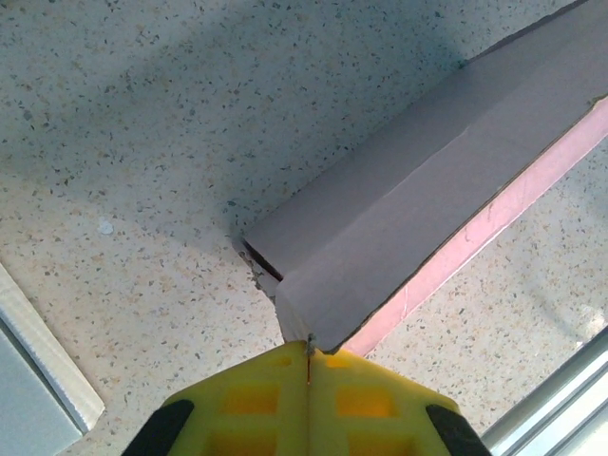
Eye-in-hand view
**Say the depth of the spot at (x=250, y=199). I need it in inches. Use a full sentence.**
In camera coordinates, the spot at (x=250, y=199) has a depth of 9.0in.

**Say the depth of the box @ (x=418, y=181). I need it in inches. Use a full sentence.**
In camera coordinates, the box @ (x=418, y=181) has a depth of 4.9in.

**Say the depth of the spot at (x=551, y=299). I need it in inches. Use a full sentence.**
In camera coordinates, the spot at (x=551, y=299) has a depth of 11.6in.

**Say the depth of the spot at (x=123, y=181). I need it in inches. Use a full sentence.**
In camera coordinates, the spot at (x=123, y=181) has a depth of 8.3in.

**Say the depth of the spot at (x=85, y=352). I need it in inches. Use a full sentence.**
In camera coordinates, the spot at (x=85, y=352) has a depth of 8.4in.

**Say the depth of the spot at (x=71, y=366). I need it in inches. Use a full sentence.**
In camera coordinates, the spot at (x=71, y=366) has a depth of 8.0in.

